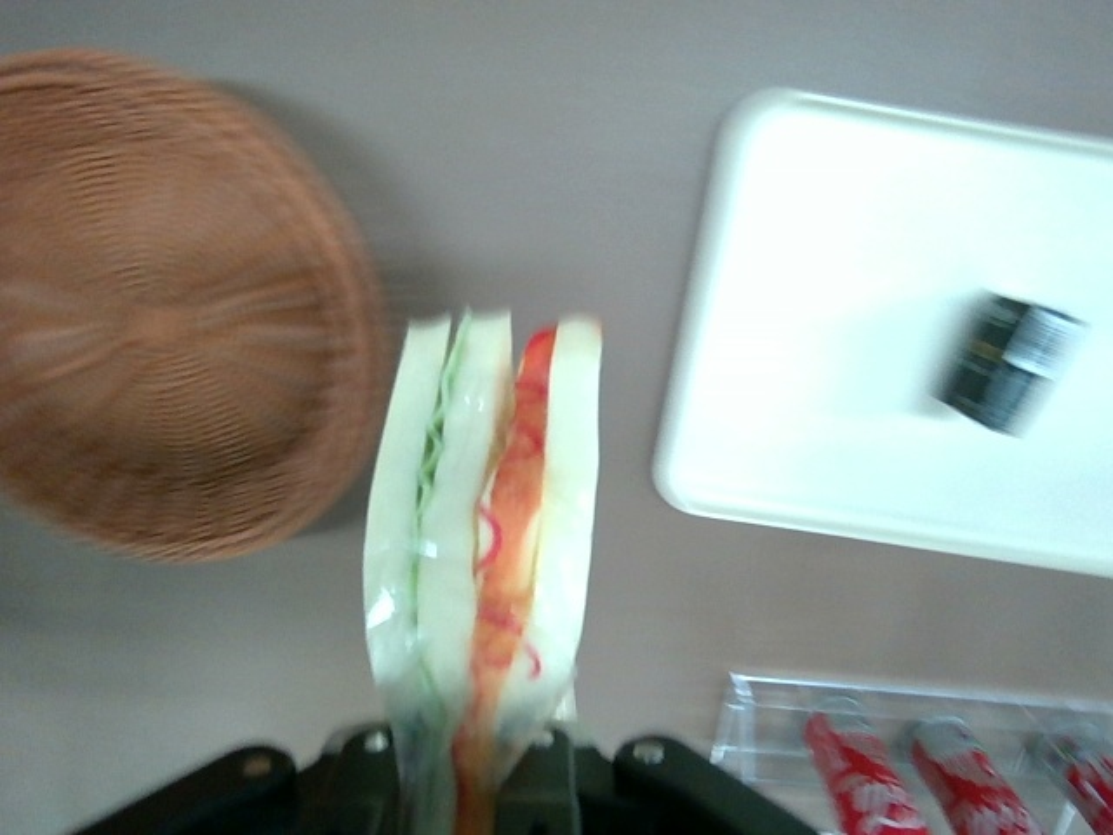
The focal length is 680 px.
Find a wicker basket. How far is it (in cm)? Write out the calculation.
Position in the image: (195, 343)
Endpoints: (195, 82), (195, 559)
Size in pixels = 559 - 82 = 477 px
True size: about 28.0 cm
Distance = focal length * true size / size in pixels = 680 * 28.0 / 477 = 39.9 cm
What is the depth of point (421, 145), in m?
0.39
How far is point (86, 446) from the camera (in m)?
0.45
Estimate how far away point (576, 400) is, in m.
0.13
